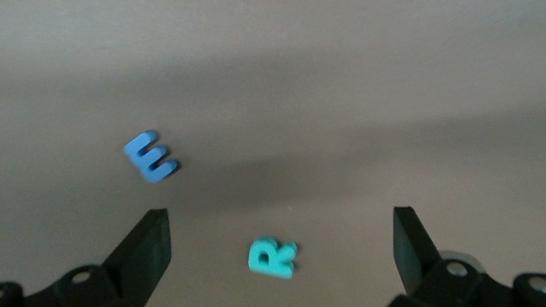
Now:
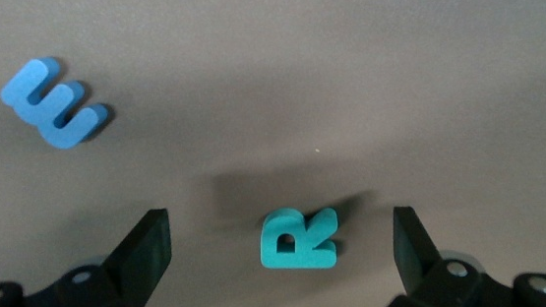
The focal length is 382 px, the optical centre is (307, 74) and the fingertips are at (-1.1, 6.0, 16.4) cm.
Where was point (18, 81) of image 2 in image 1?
[133, 143]
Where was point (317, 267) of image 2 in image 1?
[280, 274]
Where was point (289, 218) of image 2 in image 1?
[268, 244]
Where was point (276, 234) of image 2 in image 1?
[259, 251]
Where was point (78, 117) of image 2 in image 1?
[161, 166]
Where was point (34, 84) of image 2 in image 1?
[141, 145]
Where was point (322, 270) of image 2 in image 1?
[283, 276]
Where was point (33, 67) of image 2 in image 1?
[143, 137]
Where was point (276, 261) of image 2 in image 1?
[257, 267]
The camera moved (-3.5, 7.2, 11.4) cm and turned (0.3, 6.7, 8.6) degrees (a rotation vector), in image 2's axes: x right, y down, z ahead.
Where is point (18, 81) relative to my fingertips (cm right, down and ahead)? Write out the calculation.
Same point in image 1: (133, 143)
Lens distortion: small
With the camera's turn undone = (133, 143) rotated by (-0.3, -6.7, -8.6) degrees = (89, 180)
Shift in y = 180 - 81 = 99 px
Pixels from centre = 180 - 74 = 106 px
Depth = (focal length · move down - pixels from centre · move ahead) / shift = (382 · 7.2 - 106 · 11.4) / 99 = (2750.4 - 1208.4) / 99 = 1542 / 99 = 15.6 cm
Right of the camera ≈ -12.0 cm
Down from the camera ≈ 0.3 cm
Offset = (right, down, depth) - fingertips = (-12.0, 0.3, 15.6) - (-1.1, 6.0, 16.4) = (-10.9, -5.7, -0.8) cm
Between the fingers? no
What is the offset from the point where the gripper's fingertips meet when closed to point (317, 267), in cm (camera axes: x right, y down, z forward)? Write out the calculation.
Same point in image 1: (280, 274)
Lens distortion: small
With the camera's turn undone = (280, 274) rotated by (-0.3, -6.7, -8.6) degrees = (266, 284)
Shift in x = 266 - 317 = -51 px
Pixels from centre = 266 - 307 = -41 px
Depth = (focal length · move right - pixels from centre · move ahead) / shift = (382 · (-3.5) - (-41) · 11.4) / (-51) = (-1337 - (-467.4)) / (-51) = -869.6 / (-51) = 17.1 cm
Right of the camera = (x - centre x) · depth / focal length = (317 - 307) · 17.1 / 382 = 0.4 cm
Down from the camera = (y - centre y) · depth / focal length = (267 - 74) · 17.1 / 382 = 8.6 cm
Offset = (right, down, depth) - fingertips = (0.4, 8.6, 17.1) - (-1.1, 6.0, 16.4) = (1.5, 2.6, 0.7) cm
Between the fingers? no
